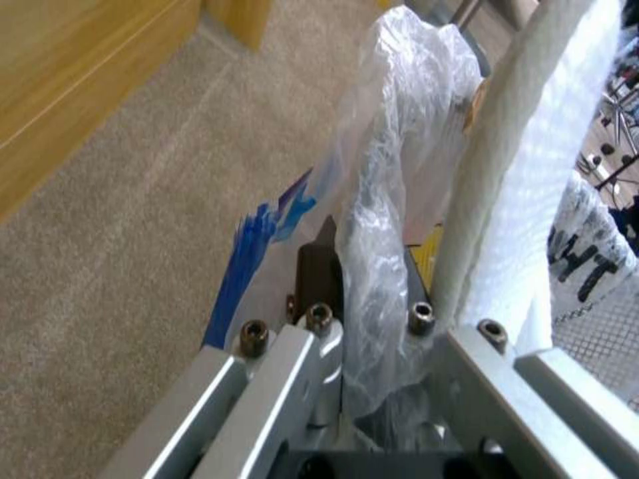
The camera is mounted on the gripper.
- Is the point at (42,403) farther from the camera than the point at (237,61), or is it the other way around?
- the point at (237,61)
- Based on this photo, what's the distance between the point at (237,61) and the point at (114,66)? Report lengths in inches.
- around 11.8 in
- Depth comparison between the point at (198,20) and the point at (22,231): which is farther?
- the point at (198,20)
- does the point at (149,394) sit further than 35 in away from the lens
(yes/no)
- no
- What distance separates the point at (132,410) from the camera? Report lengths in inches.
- around 15.5 in
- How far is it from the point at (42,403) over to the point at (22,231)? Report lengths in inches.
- around 6.7 in
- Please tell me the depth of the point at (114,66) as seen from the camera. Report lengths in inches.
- around 19.3 in
